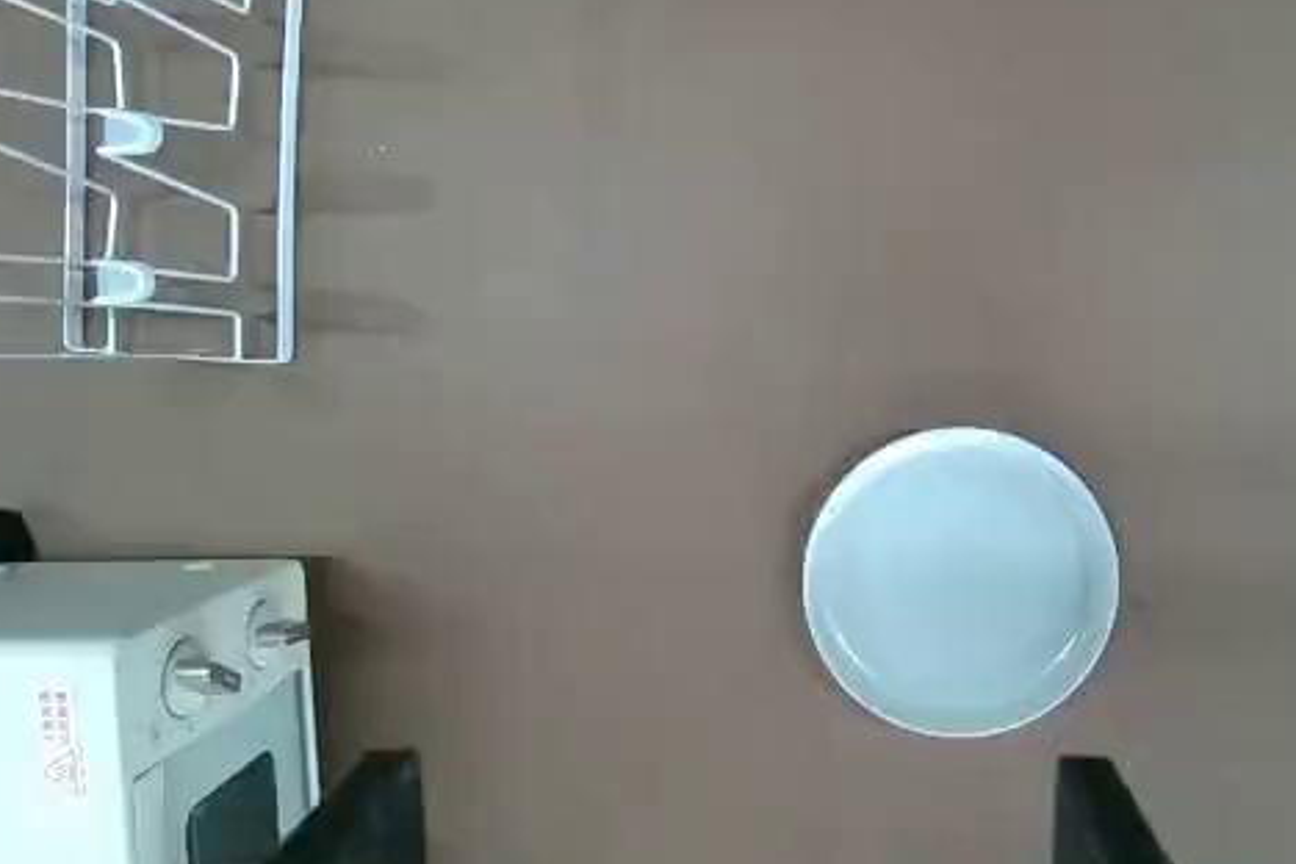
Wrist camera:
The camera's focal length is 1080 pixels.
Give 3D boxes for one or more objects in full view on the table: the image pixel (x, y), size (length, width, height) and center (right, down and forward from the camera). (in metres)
white plate: [959, 580]; [0.182, 0.181, 0.015]; [0.185, 0.090, 0.627] m

